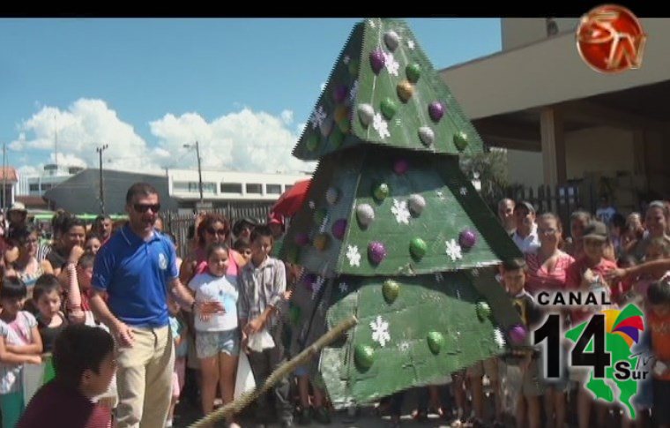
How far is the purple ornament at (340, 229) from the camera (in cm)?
294.2
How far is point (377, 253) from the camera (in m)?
2.89
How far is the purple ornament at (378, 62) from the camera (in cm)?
294.7
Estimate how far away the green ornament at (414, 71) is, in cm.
302.9
